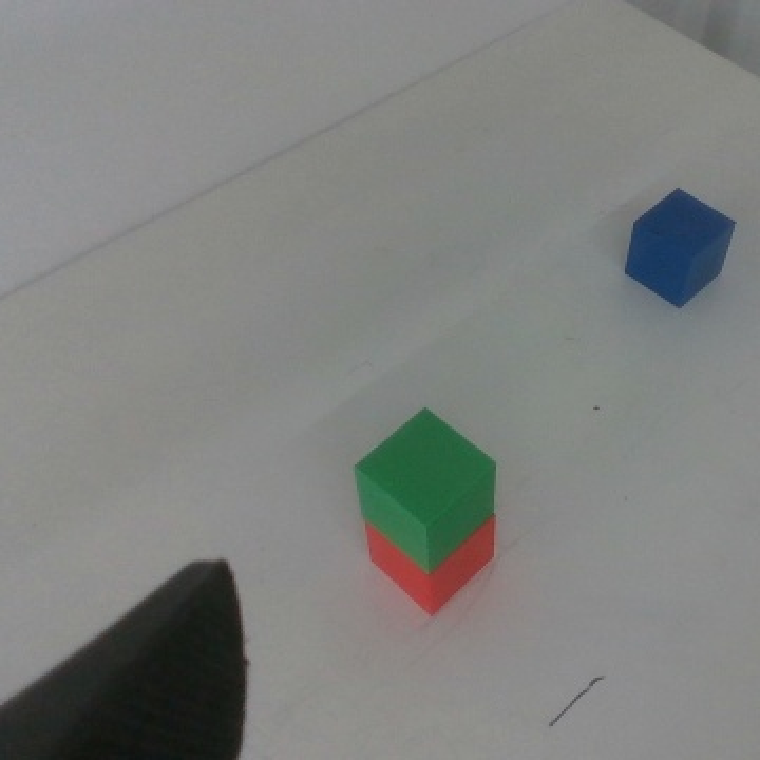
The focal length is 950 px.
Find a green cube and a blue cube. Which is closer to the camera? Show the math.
Green cube: pixel (425, 476), depth ≈ 46.2 cm
Blue cube: pixel (682, 231), depth ≈ 64.9 cm
Depths: 46.2 < 64.9
Answer: green cube
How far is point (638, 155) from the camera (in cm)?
78.5
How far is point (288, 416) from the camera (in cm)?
62.6
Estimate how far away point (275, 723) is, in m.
0.50
